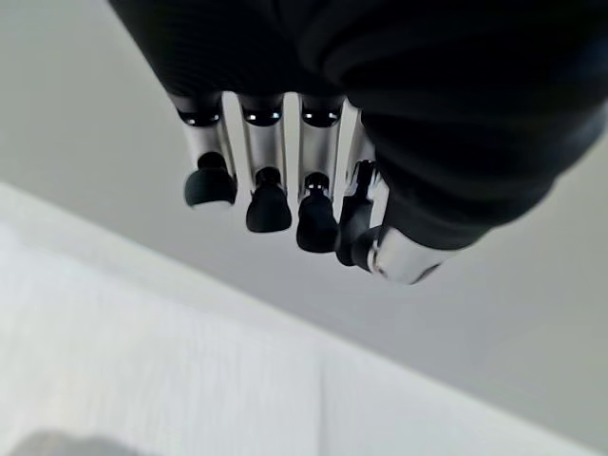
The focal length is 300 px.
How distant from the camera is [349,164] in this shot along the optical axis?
14.7 centimetres

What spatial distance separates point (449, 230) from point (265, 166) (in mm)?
88

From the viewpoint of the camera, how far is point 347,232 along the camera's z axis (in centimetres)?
12.9

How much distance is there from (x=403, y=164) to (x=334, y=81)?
24 mm

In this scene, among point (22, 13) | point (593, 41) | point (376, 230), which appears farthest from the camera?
point (22, 13)

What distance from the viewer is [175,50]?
7.2 cm

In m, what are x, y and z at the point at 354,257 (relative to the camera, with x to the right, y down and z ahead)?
(0.018, 0.005, 0.124)

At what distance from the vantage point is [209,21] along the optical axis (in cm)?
6.3

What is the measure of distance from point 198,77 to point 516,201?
8.2 centimetres

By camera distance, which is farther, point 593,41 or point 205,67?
point 205,67

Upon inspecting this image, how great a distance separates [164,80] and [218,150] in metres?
0.04

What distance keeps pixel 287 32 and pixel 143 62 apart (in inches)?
7.80

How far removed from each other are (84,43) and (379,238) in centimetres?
24.0

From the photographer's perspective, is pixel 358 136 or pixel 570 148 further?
pixel 358 136

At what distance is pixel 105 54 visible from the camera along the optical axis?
0.20 metres

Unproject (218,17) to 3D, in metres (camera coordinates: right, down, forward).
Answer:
(-0.019, -0.048, 0.062)

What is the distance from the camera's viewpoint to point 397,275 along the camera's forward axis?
9.9 centimetres

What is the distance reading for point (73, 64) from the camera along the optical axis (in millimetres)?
203

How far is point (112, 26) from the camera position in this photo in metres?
0.19

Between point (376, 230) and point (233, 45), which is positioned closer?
point (233, 45)

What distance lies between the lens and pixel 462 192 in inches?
2.42

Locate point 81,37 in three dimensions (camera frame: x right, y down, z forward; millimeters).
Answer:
(-152, -138, 196)

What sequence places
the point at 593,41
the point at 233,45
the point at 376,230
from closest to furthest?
the point at 593,41 < the point at 233,45 < the point at 376,230
